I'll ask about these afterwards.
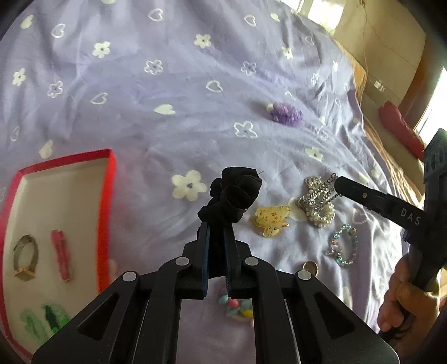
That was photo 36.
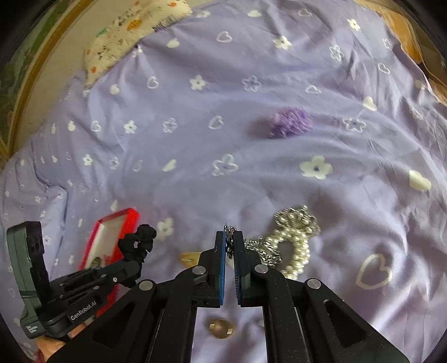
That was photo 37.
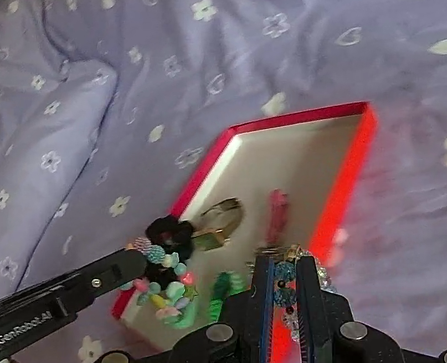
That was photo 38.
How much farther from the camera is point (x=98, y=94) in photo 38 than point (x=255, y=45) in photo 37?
479mm
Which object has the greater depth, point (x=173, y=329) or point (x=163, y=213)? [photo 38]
point (x=163, y=213)
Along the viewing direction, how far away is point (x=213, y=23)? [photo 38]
roughly 566mm
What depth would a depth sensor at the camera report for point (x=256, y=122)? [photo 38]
roughly 429mm
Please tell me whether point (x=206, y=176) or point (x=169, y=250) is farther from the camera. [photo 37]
point (x=206, y=176)
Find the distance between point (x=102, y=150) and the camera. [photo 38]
roughly 740mm
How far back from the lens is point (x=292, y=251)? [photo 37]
roughly 153mm
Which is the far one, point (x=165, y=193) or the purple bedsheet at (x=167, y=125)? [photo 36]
the purple bedsheet at (x=167, y=125)
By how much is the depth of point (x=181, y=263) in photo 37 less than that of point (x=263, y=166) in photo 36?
35mm
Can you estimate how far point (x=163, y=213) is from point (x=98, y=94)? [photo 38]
roughly 471mm
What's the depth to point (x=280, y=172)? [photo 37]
roughly 221mm
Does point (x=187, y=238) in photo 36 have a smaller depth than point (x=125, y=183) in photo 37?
yes
